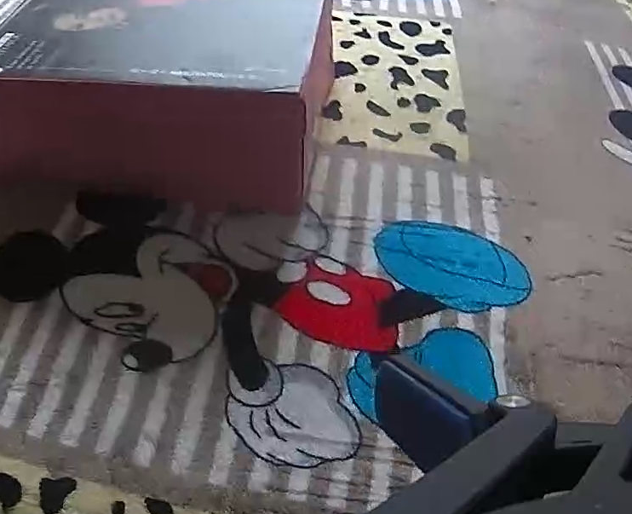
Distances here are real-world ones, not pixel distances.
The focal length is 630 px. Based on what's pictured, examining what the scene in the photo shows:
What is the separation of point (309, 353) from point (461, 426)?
304 mm

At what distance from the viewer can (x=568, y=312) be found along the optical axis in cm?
43.0

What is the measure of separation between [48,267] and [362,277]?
22.5cm

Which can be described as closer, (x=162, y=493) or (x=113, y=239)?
(x=162, y=493)

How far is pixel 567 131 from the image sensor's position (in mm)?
572

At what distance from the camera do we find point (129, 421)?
36.0 centimetres

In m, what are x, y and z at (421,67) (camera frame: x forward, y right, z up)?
(0.632, 0.114, 0.191)

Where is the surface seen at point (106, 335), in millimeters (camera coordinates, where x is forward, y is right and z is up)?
(397, -135, -52)

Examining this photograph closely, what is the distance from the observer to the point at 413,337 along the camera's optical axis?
16.23 inches

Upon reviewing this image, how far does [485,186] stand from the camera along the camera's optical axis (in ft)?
1.687

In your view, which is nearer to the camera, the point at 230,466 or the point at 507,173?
the point at 230,466

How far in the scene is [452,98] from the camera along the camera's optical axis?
59.7 centimetres

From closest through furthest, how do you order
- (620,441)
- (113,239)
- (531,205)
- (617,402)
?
(620,441) → (617,402) → (113,239) → (531,205)

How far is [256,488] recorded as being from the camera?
0.342 meters

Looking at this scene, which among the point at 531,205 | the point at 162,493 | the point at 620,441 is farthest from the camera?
the point at 531,205

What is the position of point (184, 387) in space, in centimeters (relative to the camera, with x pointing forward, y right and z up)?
(37.8, -7.9, -8.0)

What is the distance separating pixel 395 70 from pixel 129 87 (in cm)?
31.1

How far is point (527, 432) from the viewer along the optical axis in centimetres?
8.3

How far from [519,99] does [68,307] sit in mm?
464

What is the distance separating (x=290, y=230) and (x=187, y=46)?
0.156 m

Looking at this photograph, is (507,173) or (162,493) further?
(507,173)

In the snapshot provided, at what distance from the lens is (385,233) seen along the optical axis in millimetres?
472

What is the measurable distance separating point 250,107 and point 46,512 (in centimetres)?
28.5
